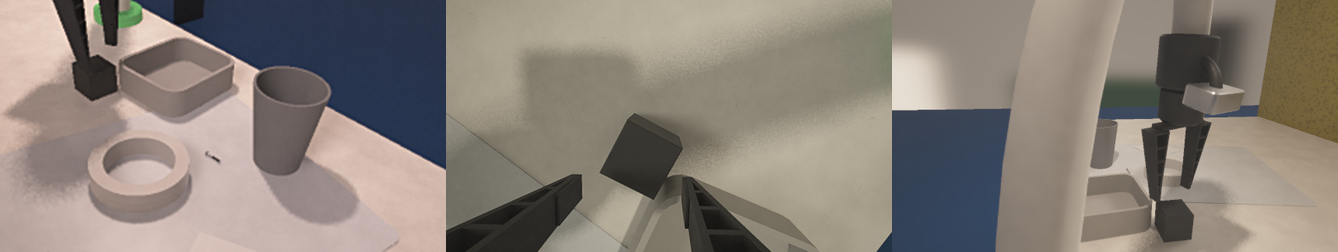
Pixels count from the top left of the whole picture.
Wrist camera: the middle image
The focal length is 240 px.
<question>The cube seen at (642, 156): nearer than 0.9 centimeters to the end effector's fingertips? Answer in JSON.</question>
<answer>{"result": false}</answer>
